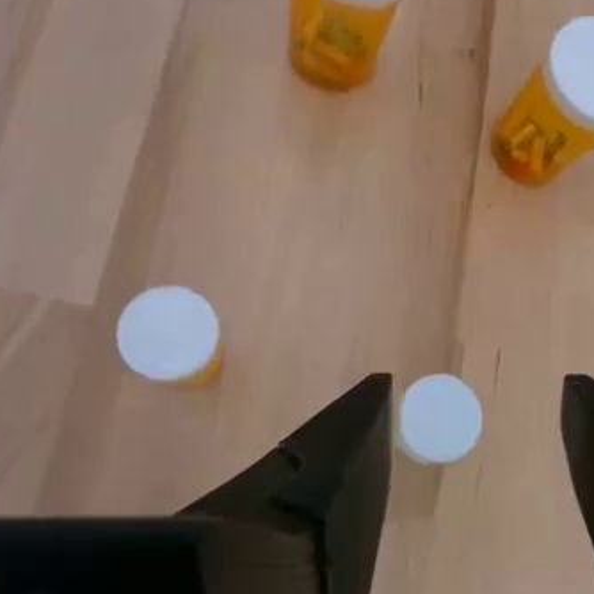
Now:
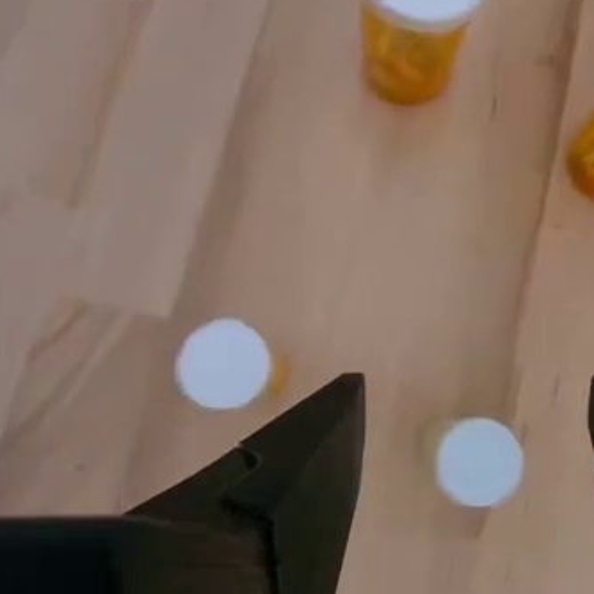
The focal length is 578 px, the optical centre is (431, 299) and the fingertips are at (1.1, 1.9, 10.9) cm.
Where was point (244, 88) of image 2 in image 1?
[165, 72]
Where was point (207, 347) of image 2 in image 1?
[150, 312]
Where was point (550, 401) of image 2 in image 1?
[493, 376]
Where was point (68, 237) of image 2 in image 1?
out of view
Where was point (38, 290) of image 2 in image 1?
out of view
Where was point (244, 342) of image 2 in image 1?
[192, 306]
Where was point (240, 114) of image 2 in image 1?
[163, 98]
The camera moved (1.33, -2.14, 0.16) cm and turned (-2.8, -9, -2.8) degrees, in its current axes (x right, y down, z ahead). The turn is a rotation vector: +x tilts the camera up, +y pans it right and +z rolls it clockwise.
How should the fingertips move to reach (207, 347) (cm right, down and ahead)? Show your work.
Same point in image 1: (150, 312)
Lens distortion: small
With the camera's turn undone = (150, 312) rotated by (2.8, 9, 2.8) degrees = (255, 273)
Shift in y = 273 - 347 = -74 px
Pixels from centre = 273 - 299 = -26 px
Depth = (focal length * move down - pixels from centre * move ahead) / shift = (578 * (-2.14) - (-26) * 0.16) / (-74) = (-1236.92 - (-4.16)) / (-74) = -1232.76 / (-74) = 16.7 cm
Right of the camera = (x - centre x) * depth / focal length = (207 - 431) * 16.7 / 578 = -6.5 cm
Down from the camera = (y - centre y) * depth / focal length = (347 - 299) * 16.7 / 578 = 1.4 cm
Offset = (right, down, depth) - fingertips = (-6.5, 1.4, 16.7) - (1.1, 1.9, 10.9) = (-7.6, -0.5, 5.8) cm
If I closed now, would that point be between the fingertips? no
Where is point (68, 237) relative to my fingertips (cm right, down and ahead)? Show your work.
Same point in image 1: out of view, so can't triangulate
Depth: about 22.7 cm
Right of the camera: about -14.4 cm
Down from the camera: about -2.5 cm
Offset = (right, down, depth) - fingertips = (-14.4, -2.5, 22.7) - (1.1, 1.9, 10.9) = (-15.5, -4.4, 11.8) cm
If I closed now, would that point be between the fingertips? no
